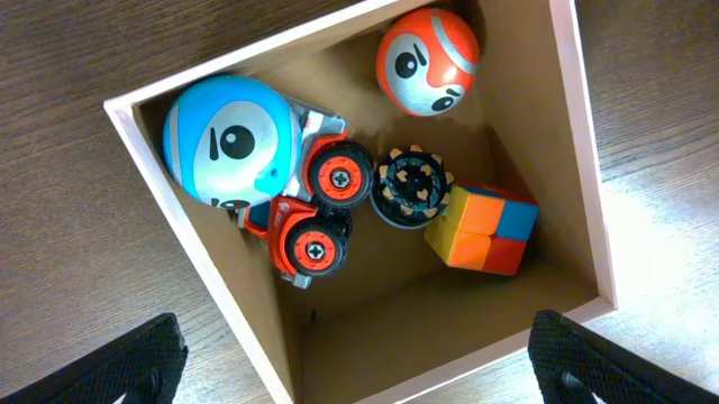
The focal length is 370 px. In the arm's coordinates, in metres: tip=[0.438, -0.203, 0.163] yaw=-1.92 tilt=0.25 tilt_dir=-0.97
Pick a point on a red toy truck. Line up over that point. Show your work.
Red toy truck: pixel (316, 213)
Where the gripper would land: (329, 213)
Gap right in the picture: about -0.007 m
Gap up in the picture: about -0.001 m
Picture right, in the arm's axes = (cos(yaw), sin(yaw)) = (cos(-1.92), sin(-1.92)) = (-0.342, -0.940)
Picture up, in the arm's axes = (-sin(yaw), cos(yaw)) = (0.940, -0.342)
Move = gap right * picture right + gap up * picture up = -0.007 * (-0.342, -0.940) + (-0.001) * (0.940, -0.342) = (0.001, 0.007) m
New position = tip + move = (0.438, -0.203) + (0.001, 0.007) = (0.439, -0.196) m
Distance to move = sqrt(0.001^2 + 0.007^2) = 0.007 m
Lined up to begin with (within 0.02 m)? 0.007 < 0.02, so yes
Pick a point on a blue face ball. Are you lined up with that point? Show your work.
Blue face ball: pixel (230, 139)
Where the gripper would land: (329, 213)
Gap right in the picture: about -0.041 m
Gap up in the picture: about 0.045 m
Picture right, in the arm's axes = (cos(yaw), sin(yaw)) = (cos(-1.92), sin(-1.92)) = (-0.342, -0.940)
Picture up, in the arm's axes = (-sin(yaw), cos(yaw)) = (0.940, -0.342)
Move = gap right * picture right + gap up * picture up = -0.041 * (-0.342, -0.940) + 0.045 * (0.940, -0.342) = (0.056, 0.023) m
New position = tip + move = (0.438, -0.203) + (0.056, 0.023) = (0.494, -0.180) m
Distance to move = sqrt(0.056^2 + 0.023^2) = 0.061 m
Lined up (within 0.02 m)? 0.061 >= 0.02, so no
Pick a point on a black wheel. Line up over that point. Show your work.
Black wheel: pixel (412, 186)
Where the gripper would land: (329, 213)
Gap right in the picture: about 0.055 m
Gap up in the picture: about 0.008 m
Picture right, in the arm's axes = (cos(yaw), sin(yaw)) = (cos(-1.92), sin(-1.92)) = (-0.342, -0.940)
Picture up, in the arm's axes = (-sin(yaw), cos(yaw)) = (0.940, -0.342)
Move = gap right * picture right + gap up * picture up = 0.055 * (-0.342, -0.940) + 0.008 * (0.940, -0.342) = (-0.011, -0.054) m
New position = tip + move = (0.438, -0.203) + (-0.011, -0.054) = (0.427, -0.257) m
Distance to move = sqrt((-0.011)^2 + (-0.054)^2) = 0.055 m
Lined up to begin with (within 0.02 m)? 0.055 >= 0.02, so no
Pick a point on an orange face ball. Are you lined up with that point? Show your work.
Orange face ball: pixel (427, 61)
Where the gripper would land: (329, 213)
Gap right in the picture: about 0.052 m
Gap up in the picture: about 0.082 m
Picture right, in the arm's axes = (cos(yaw), sin(yaw)) = (cos(-1.92), sin(-1.92)) = (-0.342, -0.940)
Picture up, in the arm's axes = (-sin(yaw), cos(yaw)) = (0.940, -0.342)
Move = gap right * picture right + gap up * picture up = 0.052 * (-0.342, -0.940) + 0.082 * (0.940, -0.342) = (0.059, -0.077) m
New position = tip + move = (0.438, -0.203) + (0.059, -0.077) = (0.497, -0.280) m
Distance to move = sqrt(0.059^2 + (-0.077)^2) = 0.097 m
Lined up (within 0.02 m)? 0.097 >= 0.02, so no
